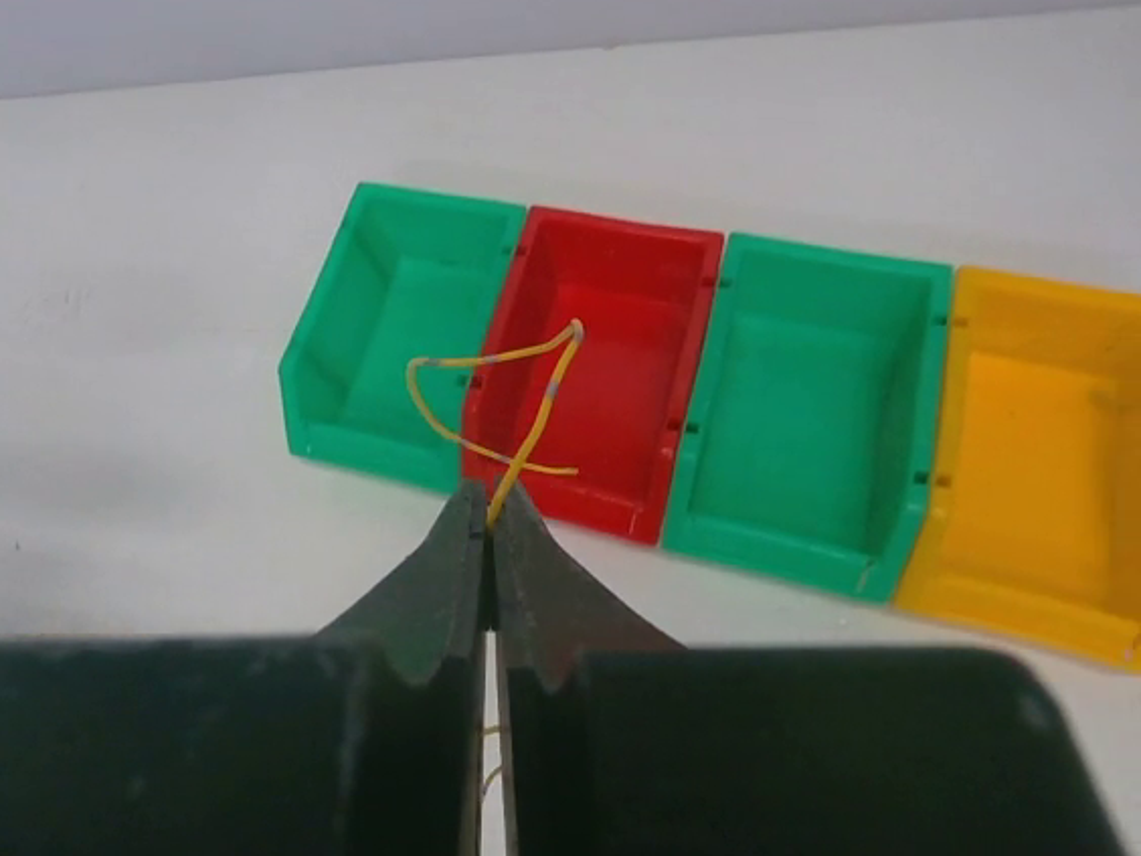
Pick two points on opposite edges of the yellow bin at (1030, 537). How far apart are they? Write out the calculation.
Actual size ≈ 18.0 cm
Opposite edges: (1017, 636), (1082, 288)
Size in pixels = √((1082 - 1017)² + (636 - 288)²) = 354 px
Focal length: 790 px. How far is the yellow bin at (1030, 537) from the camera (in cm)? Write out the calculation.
Distance = focal length · actual size / size in pixels = 790 · 18.0 / 354 = 40.2 cm
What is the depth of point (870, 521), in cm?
43.6
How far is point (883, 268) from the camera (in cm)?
42.6
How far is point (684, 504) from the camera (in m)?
0.42
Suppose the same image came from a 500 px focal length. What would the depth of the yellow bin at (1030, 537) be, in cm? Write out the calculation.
Distance = focal length · actual size / size in pixels = 500 · 18.0 / 354 = 25.4 cm
